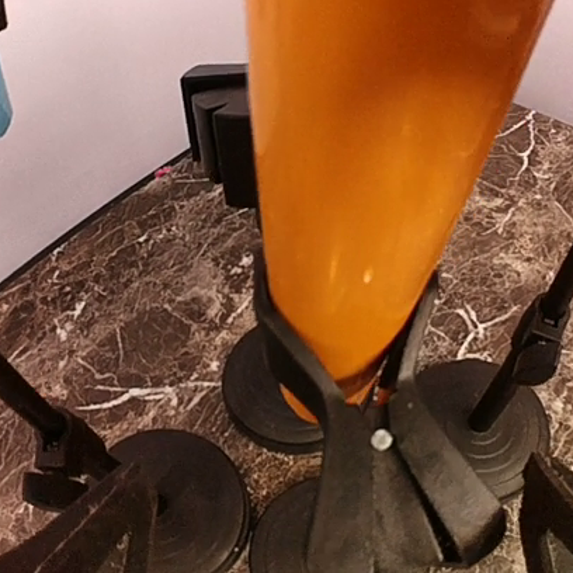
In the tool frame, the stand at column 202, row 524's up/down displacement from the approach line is 17.1 centimeters down.
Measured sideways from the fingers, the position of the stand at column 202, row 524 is 7.7 centimeters to the left.
